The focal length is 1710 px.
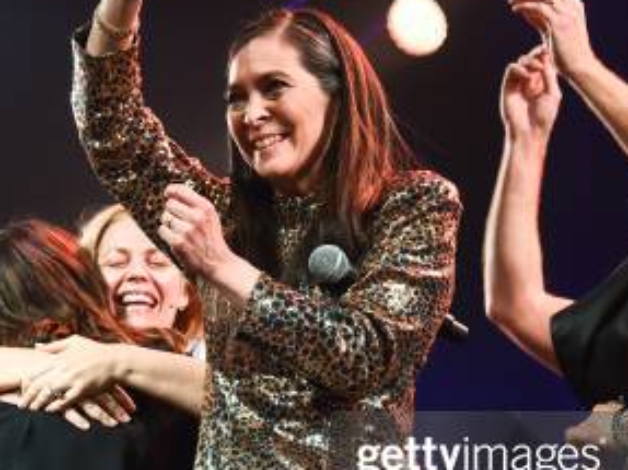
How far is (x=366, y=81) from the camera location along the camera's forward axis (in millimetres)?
2526

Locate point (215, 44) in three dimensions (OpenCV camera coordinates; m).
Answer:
(-0.44, -0.84, 7.58)

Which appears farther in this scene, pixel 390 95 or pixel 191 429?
pixel 390 95

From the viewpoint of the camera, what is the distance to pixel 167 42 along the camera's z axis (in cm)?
758

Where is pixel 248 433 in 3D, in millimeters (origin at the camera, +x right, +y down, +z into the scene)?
(-86, 262, 2232)

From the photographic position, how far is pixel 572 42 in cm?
283

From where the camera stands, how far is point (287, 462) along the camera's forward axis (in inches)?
86.5

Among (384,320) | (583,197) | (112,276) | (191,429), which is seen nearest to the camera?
(384,320)

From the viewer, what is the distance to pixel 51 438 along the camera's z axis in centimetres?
253

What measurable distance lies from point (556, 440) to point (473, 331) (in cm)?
388

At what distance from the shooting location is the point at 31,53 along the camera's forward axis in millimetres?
7619

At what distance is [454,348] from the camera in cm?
753

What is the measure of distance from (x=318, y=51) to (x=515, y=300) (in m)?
0.59

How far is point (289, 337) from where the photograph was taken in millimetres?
2151

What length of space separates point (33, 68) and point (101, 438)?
5.30 metres

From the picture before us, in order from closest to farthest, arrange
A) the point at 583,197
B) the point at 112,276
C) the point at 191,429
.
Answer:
1. the point at 191,429
2. the point at 112,276
3. the point at 583,197

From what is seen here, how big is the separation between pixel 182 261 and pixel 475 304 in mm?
5160

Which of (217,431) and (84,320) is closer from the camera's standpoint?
(217,431)

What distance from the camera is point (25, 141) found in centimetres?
764

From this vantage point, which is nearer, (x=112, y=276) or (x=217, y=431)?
(x=217, y=431)

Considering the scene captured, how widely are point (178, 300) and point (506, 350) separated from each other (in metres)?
4.14

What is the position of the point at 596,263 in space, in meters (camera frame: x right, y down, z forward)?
(1.16, 0.12, 7.13)

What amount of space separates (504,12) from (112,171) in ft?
15.7
